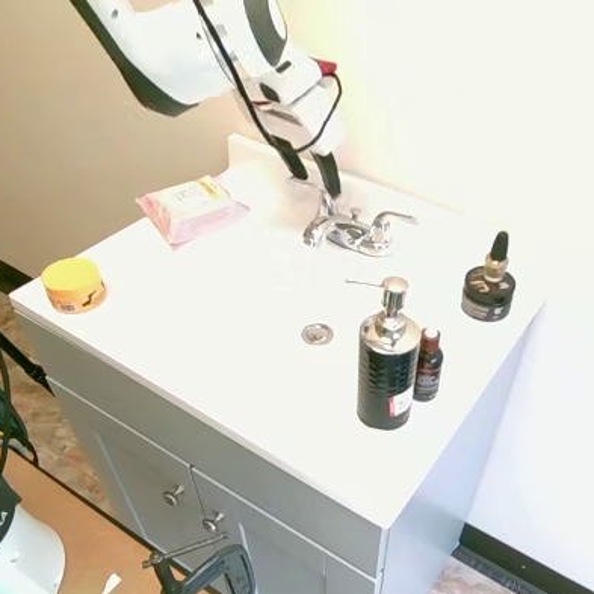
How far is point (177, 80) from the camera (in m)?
0.630
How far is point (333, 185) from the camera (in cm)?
85.6
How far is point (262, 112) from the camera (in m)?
0.822
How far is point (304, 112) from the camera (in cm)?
72.3
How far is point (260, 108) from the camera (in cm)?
81.6
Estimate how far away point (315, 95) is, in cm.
72.6
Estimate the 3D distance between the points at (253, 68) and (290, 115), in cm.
13.3
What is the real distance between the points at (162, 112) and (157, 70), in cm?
5.2
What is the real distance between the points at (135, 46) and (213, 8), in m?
0.087
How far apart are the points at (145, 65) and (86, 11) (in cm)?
8.0
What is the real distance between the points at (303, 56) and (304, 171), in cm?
21.6
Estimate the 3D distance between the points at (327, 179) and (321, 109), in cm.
12.0
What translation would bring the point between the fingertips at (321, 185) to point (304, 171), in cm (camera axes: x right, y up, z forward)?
-2.7, 2.7, 1.8
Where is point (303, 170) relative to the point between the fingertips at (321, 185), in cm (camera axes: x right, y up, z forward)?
-2.9, 2.8, 1.5
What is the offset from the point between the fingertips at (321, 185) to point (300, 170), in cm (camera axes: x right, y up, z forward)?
-3.4, 2.7, 1.2
